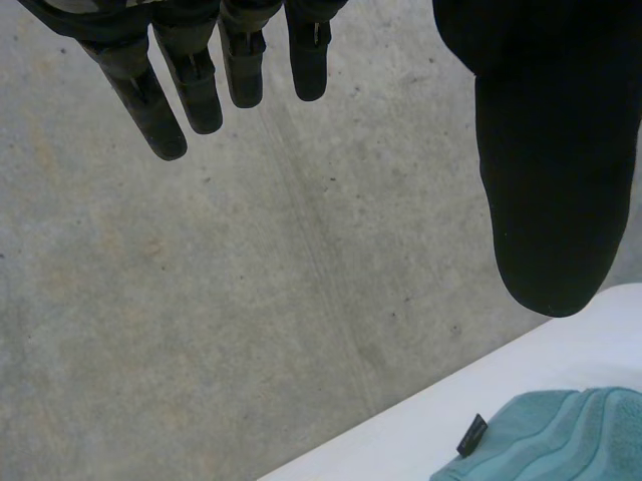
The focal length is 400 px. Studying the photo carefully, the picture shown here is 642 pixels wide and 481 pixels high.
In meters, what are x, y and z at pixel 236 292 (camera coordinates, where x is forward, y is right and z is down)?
(0.650, -0.141, 0.080)

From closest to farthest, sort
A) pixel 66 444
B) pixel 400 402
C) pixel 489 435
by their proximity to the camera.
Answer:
pixel 489 435 < pixel 66 444 < pixel 400 402

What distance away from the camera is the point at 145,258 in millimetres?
614

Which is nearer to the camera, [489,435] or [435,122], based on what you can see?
[489,435]

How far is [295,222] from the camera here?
2.256 feet

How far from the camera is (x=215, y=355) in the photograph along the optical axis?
633mm

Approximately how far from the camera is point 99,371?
1.917 feet

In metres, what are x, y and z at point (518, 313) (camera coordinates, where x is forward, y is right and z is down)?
(0.809, 0.405, 0.143)

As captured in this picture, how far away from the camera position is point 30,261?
0.569m

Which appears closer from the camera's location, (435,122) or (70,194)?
(70,194)

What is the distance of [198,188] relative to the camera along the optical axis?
0.644 metres

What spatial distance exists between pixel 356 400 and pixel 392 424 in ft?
0.239

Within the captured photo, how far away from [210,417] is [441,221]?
54.3 centimetres

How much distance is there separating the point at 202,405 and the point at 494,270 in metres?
0.605

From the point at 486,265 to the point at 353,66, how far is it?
0.469 m

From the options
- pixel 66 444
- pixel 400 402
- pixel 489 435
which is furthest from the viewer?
pixel 400 402

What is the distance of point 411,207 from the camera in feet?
2.479

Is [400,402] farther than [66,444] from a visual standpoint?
Yes

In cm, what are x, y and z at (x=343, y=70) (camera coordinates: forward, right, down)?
(73.3, 4.0, -32.4)

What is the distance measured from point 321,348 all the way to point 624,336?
536 mm

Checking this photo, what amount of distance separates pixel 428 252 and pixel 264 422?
0.426 metres

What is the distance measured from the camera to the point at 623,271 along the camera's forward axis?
90.4 cm

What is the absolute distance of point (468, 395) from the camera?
67.1cm
